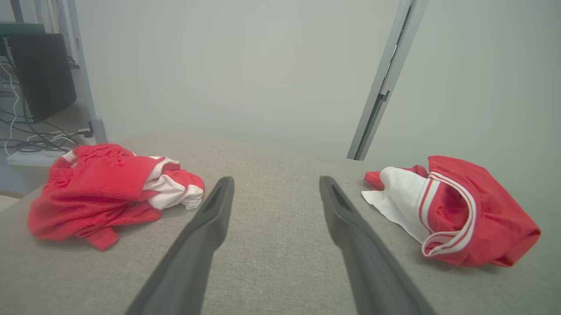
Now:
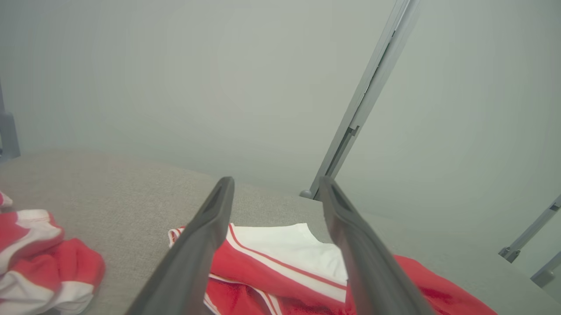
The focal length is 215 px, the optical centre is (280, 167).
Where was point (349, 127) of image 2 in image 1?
[380, 93]
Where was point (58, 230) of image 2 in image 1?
[177, 161]
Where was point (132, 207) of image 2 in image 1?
[211, 160]
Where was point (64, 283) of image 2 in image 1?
[189, 186]
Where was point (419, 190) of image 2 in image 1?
[460, 150]
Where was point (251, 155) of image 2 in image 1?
[290, 130]
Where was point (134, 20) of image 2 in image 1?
[186, 28]
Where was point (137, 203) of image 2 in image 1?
[213, 158]
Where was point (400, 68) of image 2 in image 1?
[426, 28]
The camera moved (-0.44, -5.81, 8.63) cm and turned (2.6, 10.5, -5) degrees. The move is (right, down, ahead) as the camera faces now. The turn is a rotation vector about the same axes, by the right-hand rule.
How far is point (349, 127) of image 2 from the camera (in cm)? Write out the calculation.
In image 1: (380, 93)
Lens distortion: small
Without the rotation = (380, 93) rotated by (-2.6, -10.5, 5) degrees = (340, 115)
Parallax in y = 115 − 127 = -12 px
Pixels from centre = 115 − 167 = -52 px
Depth = (focal length × move down − pixels from centre × move ahead) ÷ parallax = (215 × (-5.81) − (-52) × 8.63) ÷ (-12) = (-1249.15 − (-448.76)) ÷ (-12) = -800.39 ÷ (-12) = 66.7 cm
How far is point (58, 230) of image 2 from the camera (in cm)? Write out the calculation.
In image 1: (177, 161)
Lens distortion: too large to triangulate
Depth by eye ≈ 16.0 cm
